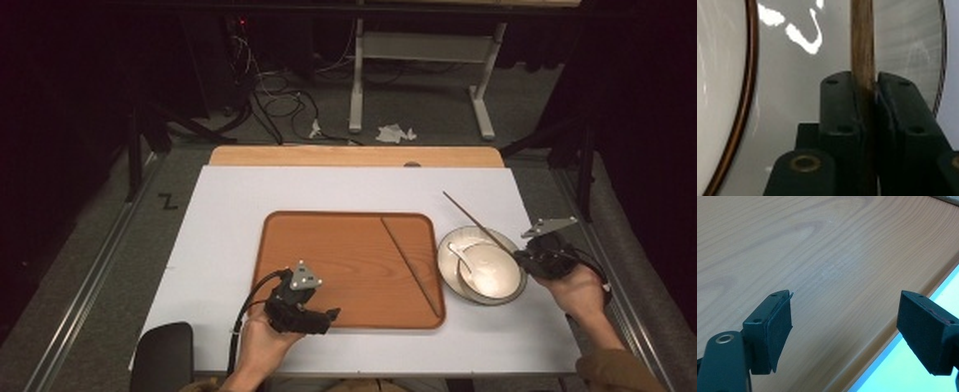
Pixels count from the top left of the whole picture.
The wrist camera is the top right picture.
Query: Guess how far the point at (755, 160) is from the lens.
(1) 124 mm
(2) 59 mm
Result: (1) 124 mm
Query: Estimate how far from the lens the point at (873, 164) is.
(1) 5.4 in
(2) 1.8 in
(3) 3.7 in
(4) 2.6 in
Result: (3) 3.7 in
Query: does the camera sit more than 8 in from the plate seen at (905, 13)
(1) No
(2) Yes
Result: (1) No
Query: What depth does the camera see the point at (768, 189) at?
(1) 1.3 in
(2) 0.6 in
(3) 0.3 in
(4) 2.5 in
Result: (4) 2.5 in
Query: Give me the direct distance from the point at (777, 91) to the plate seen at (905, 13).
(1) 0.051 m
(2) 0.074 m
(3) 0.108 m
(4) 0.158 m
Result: (1) 0.051 m
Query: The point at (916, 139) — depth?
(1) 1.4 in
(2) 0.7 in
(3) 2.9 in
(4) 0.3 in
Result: (3) 2.9 in
